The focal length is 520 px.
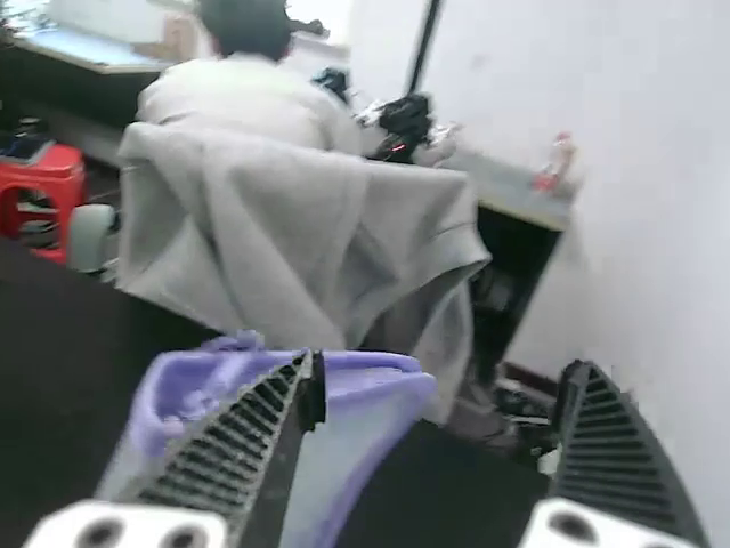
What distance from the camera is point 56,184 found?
1410 mm

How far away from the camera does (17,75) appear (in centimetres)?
215.4

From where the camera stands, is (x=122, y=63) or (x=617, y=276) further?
(x=122, y=63)

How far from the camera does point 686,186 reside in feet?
4.299

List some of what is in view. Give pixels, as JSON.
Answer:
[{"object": "pouch", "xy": [353, 400]}]

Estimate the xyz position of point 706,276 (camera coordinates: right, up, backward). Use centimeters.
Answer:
(69.8, -1.8, -104.2)

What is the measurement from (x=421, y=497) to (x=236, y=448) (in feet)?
1.451

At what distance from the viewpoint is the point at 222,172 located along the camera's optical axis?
0.585m

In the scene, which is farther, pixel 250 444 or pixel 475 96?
pixel 475 96

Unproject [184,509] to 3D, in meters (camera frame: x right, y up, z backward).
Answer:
(-0.028, -0.039, -0.083)

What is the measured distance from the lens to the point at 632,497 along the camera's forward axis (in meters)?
0.084

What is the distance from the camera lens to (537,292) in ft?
5.413

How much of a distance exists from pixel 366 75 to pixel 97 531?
1.938m

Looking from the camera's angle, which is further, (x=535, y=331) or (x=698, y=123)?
(x=535, y=331)

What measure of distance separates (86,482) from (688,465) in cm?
89.3

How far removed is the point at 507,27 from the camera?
1585mm

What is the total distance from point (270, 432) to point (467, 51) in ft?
5.707

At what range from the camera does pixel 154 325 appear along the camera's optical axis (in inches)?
24.51
